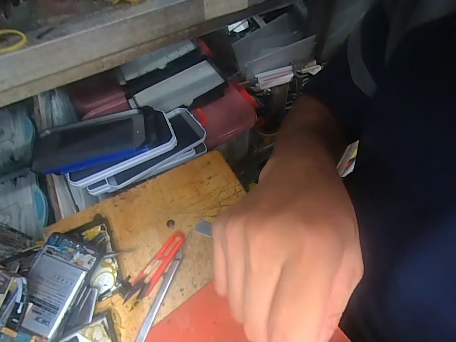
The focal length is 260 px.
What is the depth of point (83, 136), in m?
0.412
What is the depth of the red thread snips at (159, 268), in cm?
32.9
